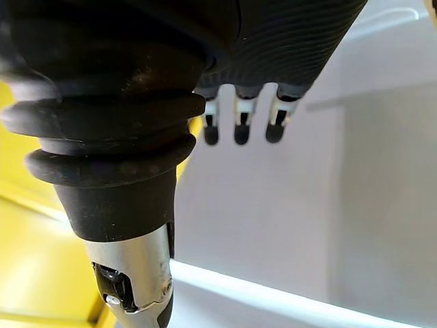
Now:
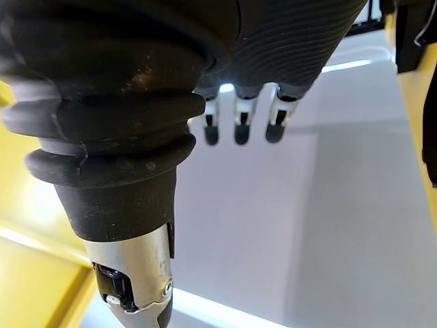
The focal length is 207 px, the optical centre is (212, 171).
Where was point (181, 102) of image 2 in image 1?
on the gripper
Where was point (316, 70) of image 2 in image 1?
on the gripper
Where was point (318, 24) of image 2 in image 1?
on the gripper
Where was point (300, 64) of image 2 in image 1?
on the gripper
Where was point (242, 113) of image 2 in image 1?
on the gripper
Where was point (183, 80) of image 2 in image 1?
on the gripper
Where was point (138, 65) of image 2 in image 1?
on the gripper
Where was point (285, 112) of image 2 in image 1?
on the gripper
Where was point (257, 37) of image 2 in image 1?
on the gripper
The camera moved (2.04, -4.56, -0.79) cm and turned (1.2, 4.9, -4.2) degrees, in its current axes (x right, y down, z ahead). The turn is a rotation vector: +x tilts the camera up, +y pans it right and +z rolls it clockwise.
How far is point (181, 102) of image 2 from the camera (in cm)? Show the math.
In image 1: it moves with the camera, so can't triangulate
Depth by eye: about 6.1 cm
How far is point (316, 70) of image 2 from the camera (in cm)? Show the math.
In image 1: it moves with the camera, so can't triangulate
Depth by eye: about 9.3 cm
